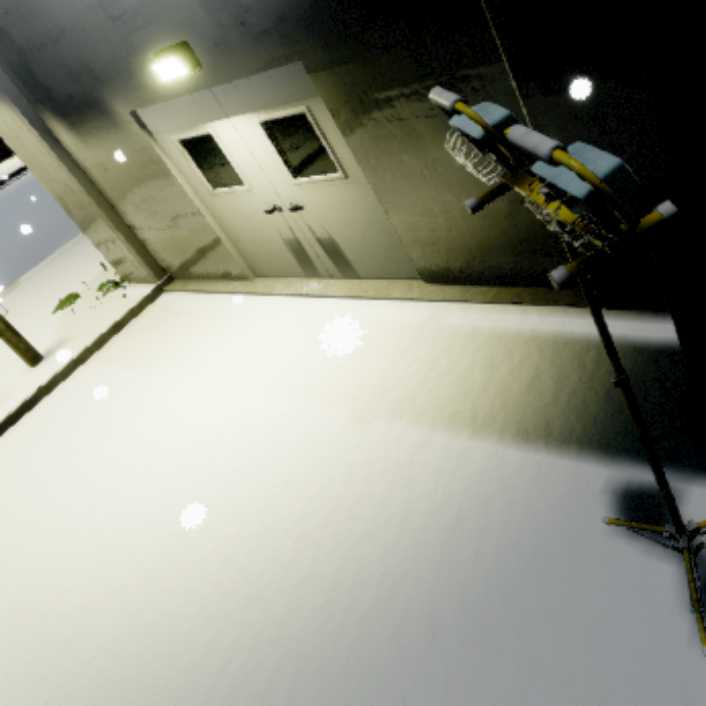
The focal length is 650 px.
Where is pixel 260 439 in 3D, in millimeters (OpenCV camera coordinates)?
(-766, 730, 6237)

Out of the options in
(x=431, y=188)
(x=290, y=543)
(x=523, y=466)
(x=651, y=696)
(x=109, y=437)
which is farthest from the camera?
(x=109, y=437)

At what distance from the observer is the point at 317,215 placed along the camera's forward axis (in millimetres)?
7053

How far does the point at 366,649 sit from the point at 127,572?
2503 mm

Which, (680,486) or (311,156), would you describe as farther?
(311,156)

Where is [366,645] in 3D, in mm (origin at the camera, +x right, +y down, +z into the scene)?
(126, 1691, 4152)

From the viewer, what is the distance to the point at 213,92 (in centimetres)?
654

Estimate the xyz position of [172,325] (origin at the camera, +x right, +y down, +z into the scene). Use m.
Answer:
(-2.28, -0.43, 9.16)

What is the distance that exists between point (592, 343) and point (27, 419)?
7206 millimetres

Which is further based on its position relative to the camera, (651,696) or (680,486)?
(680,486)

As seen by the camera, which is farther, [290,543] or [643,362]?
[290,543]

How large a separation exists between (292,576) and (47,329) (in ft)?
24.9

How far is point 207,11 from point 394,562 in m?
4.71

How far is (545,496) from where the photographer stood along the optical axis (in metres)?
4.16

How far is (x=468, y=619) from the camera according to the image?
390 centimetres

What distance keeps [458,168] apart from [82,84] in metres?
4.87

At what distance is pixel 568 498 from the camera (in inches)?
160

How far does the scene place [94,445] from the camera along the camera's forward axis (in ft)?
25.3

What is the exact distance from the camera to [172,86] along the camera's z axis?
673cm

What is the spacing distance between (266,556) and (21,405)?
5403 mm

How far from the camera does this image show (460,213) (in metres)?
5.60

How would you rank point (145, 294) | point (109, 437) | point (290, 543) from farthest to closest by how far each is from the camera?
point (145, 294), point (109, 437), point (290, 543)

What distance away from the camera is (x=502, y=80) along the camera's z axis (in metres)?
4.32
